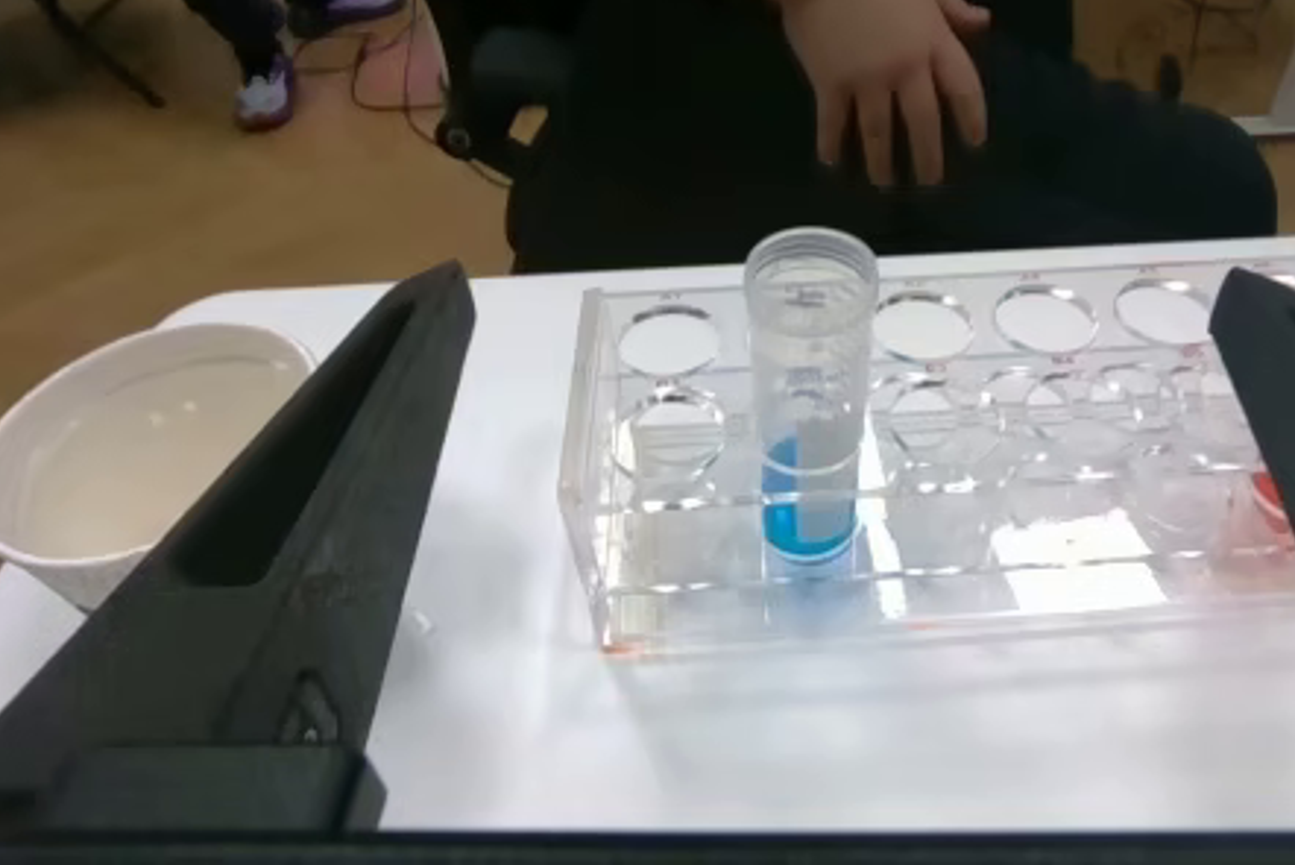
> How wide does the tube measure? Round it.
1 inch.
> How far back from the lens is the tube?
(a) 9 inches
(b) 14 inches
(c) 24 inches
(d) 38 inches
(a)
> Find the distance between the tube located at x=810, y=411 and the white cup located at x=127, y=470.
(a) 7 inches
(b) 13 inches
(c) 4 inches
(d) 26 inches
(a)
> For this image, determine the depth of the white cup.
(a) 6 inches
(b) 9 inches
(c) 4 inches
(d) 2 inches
(b)
